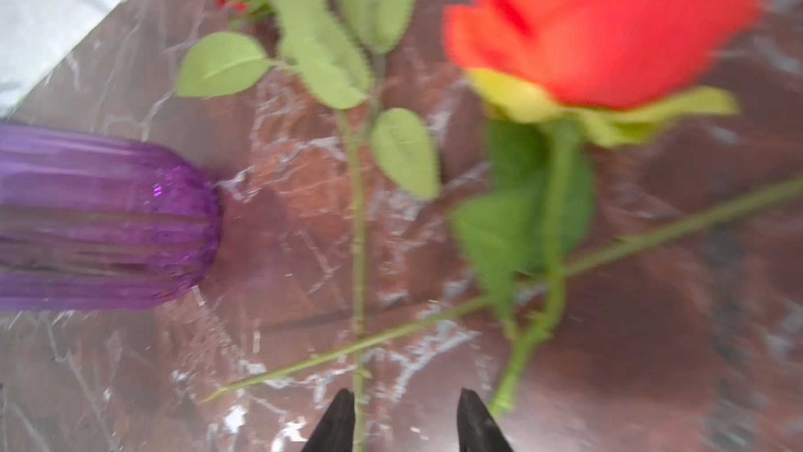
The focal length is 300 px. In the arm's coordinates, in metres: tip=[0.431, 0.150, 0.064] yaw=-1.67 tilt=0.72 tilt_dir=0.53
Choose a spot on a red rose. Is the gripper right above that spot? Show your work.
Red rose: at (613, 34)
Where the gripper would land: (449, 358)
Error right in the image: about 0.063 m
Error up in the image: about 0.096 m
Image right, in the arm's axes = (cos(yaw), sin(yaw)) = (cos(-1.67), sin(-1.67)) = (-0.099, -0.995)
Image up, in the arm's axes = (-sin(yaw), cos(yaw)) = (0.995, -0.099)
Move = error right * image right + error up * image up = 0.063 * (-0.099, -0.995) + 0.096 * (0.995, -0.099) = (0.089, -0.072) m
New position = tip + move = (0.431, 0.150) + (0.089, -0.072) = (0.520, 0.078) m
Length of the move = sqrt(0.089^2 + (-0.072)^2) = 0.114 m
Lined up (within 0.02 m)? 0.114 >= 0.02, so no
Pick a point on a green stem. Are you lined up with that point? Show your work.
Green stem: at (752, 203)
Where the gripper would land: (449, 358)
Error right in the image: about 0.106 m
Error up in the image: about 0.059 m
Image right, in the arm's axes = (cos(yaw), sin(yaw)) = (cos(-1.67), sin(-1.67)) = (-0.099, -0.995)
Image up, in the arm's axes = (-sin(yaw), cos(yaw)) = (0.995, -0.099)
Move = error right * image right + error up * image up = 0.106 * (-0.099, -0.995) + 0.059 * (0.995, -0.099) = (0.048, -0.111) m
New position = tip + move = (0.431, 0.150) + (0.048, -0.111) = (0.479, 0.039) m
Length of the move = sqrt(0.048^2 + (-0.111)^2) = 0.121 m
Lined up (within 0.02 m)? 0.121 >= 0.02, so no
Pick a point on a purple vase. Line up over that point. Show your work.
Purple vase: at (104, 216)
Where the gripper would land: (449, 358)
Error right in the image: about -0.168 m
Error up in the image: about 0.066 m
Image right, in the arm's axes = (cos(yaw), sin(yaw)) = (cos(-1.67), sin(-1.67)) = (-0.099, -0.995)
Image up, in the arm's axes = (-sin(yaw), cos(yaw)) = (0.995, -0.099)
Move = error right * image right + error up * image up = -0.168 * (-0.099, -0.995) + 0.066 * (0.995, -0.099) = (0.082, 0.161) m
New position = tip + move = (0.431, 0.150) + (0.082, 0.161) = (0.513, 0.311) m
Length of the move = sqrt(0.082^2 + 0.161^2) = 0.181 m
Already lined up (within 0.02 m)? 0.181 >= 0.02, so no
